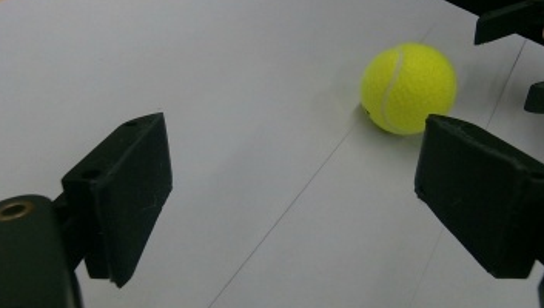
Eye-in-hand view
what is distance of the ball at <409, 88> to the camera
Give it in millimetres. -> 225 mm
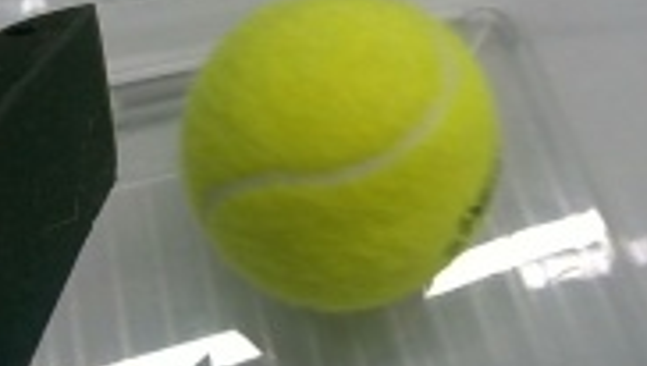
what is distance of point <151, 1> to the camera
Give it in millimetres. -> 215 mm
